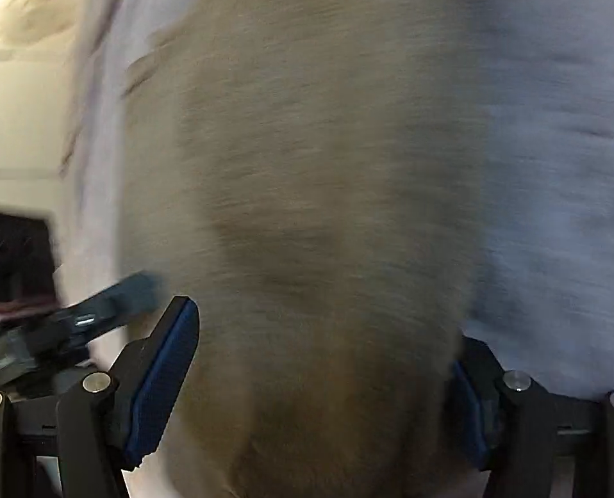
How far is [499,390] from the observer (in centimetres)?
7.3

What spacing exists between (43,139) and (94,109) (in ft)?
5.114

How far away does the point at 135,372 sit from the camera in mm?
83

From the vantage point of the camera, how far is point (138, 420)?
0.072 m

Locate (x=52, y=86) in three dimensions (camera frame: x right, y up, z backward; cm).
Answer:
(-137.3, 83.0, -166.6)

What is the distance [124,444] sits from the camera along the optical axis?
65 millimetres

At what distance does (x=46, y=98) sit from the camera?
165.3cm

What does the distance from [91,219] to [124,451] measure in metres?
0.564

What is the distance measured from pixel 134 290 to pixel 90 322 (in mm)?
25

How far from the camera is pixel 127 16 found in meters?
0.353

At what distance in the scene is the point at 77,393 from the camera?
73mm

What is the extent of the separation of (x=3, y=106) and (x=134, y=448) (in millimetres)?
2242

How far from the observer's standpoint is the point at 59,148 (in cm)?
169.4

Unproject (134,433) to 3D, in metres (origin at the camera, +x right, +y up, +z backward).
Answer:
(-0.034, -0.038, -0.069)

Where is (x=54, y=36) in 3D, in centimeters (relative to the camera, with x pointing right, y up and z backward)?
(-142.1, 113.7, -164.0)

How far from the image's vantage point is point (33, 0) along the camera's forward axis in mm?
1313
